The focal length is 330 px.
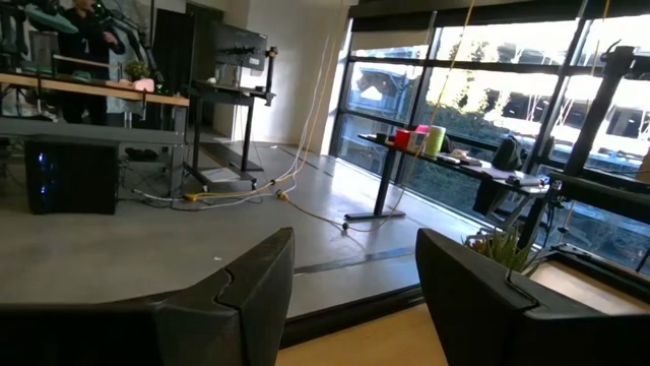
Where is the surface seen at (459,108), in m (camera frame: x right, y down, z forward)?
(1.389, -0.824, 3.468)

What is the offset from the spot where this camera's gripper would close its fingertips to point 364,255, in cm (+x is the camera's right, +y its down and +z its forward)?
(24.2, 47.1, 221.2)

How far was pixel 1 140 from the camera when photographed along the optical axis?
6.647 feet

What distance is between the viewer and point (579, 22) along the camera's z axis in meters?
2.684

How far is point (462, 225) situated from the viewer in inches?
130.38

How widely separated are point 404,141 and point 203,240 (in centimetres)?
152.0

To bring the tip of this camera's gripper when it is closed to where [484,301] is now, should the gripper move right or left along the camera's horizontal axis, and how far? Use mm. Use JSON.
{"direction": "right", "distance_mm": 22}

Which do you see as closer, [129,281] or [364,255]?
[129,281]

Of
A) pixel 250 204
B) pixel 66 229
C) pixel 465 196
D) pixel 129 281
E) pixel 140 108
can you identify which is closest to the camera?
pixel 129 281

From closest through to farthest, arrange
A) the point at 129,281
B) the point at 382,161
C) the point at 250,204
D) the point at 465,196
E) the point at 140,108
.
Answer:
the point at 129,281 < the point at 140,108 < the point at 250,204 < the point at 465,196 < the point at 382,161

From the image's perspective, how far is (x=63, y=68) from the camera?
1926mm

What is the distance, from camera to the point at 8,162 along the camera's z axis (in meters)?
2.311

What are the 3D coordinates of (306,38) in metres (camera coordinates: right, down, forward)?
(-0.279, -1.869, 4.140)

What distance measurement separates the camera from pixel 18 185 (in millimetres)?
2193

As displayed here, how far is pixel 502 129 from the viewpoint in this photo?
10.400 feet

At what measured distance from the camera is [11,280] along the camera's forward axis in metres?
1.400

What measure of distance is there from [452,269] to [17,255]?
6.981ft

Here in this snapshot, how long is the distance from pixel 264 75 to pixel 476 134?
7.135 feet

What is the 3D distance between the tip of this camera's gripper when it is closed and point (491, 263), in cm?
4.3

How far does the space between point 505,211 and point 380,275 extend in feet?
4.174

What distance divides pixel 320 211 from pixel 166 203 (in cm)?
122.0

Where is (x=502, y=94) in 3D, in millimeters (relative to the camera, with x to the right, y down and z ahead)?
(1681, -890, 3157)

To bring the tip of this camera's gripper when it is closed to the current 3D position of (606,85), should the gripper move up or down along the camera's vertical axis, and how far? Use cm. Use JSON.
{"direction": "up", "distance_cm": 30.4}

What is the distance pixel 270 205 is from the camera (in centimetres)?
281.2

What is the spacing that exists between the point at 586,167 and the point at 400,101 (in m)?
3.060

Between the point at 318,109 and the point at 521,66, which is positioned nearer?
the point at 521,66

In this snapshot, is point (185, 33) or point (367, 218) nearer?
point (185, 33)
